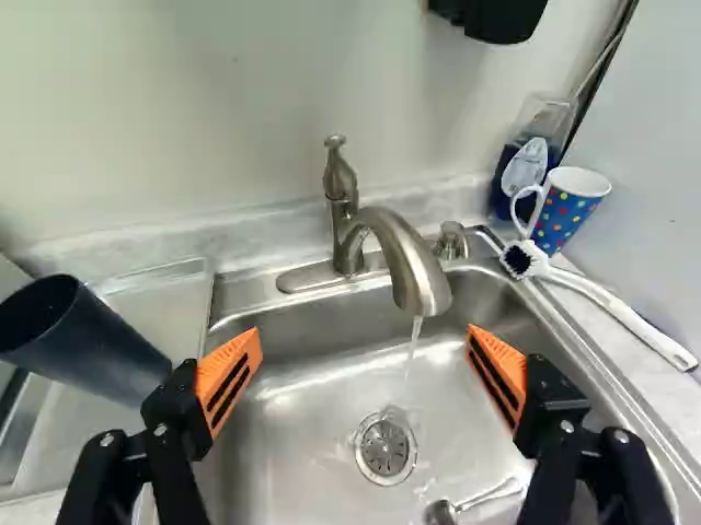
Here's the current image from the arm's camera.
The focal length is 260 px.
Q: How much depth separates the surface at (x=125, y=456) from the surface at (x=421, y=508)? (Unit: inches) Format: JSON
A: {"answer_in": 13.0}
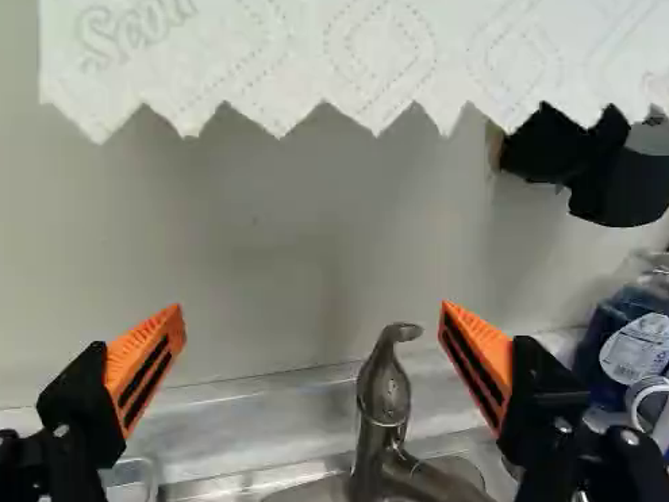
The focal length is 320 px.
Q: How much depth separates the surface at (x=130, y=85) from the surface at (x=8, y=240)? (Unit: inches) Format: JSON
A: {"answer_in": 7.5}
